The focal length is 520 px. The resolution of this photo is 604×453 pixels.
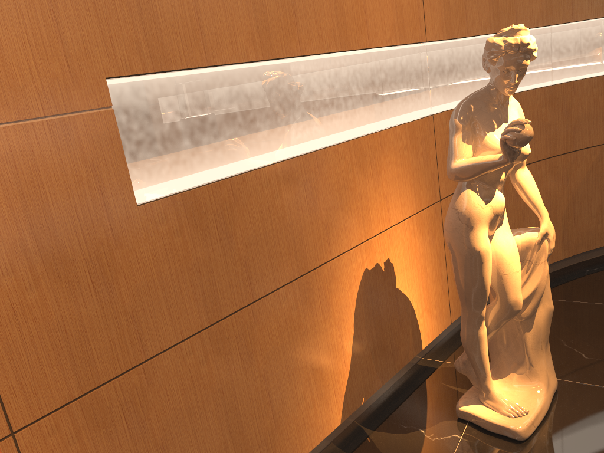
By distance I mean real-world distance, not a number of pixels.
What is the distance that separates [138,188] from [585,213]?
364cm

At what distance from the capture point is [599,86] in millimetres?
3882

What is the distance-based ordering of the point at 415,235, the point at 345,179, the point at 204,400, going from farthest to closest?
the point at 415,235
the point at 345,179
the point at 204,400

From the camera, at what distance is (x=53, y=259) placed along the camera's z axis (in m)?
1.52

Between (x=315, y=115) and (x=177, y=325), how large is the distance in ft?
3.55

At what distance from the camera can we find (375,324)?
2.75 meters

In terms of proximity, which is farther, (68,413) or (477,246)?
(477,246)

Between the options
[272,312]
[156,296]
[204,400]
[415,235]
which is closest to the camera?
[156,296]

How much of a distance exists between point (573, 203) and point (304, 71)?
110 inches

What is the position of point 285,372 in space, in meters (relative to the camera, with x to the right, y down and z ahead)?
(-0.07, 0.63, 2.27)

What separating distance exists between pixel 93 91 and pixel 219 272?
77 cm

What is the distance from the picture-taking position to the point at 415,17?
2829 mm

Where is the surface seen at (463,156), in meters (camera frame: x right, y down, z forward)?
(0.68, -0.30, 2.19)

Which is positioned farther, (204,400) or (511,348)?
(511,348)

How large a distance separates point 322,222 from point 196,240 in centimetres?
69

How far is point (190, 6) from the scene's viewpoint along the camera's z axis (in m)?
1.80

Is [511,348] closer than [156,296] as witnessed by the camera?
No

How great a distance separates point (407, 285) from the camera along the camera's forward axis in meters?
2.96

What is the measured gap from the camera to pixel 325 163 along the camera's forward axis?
2.37 m

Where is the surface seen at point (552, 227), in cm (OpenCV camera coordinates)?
(118, 0, 246)

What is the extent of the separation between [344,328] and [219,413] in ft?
2.59

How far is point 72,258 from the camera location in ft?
5.12

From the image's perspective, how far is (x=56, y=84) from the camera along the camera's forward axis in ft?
4.89
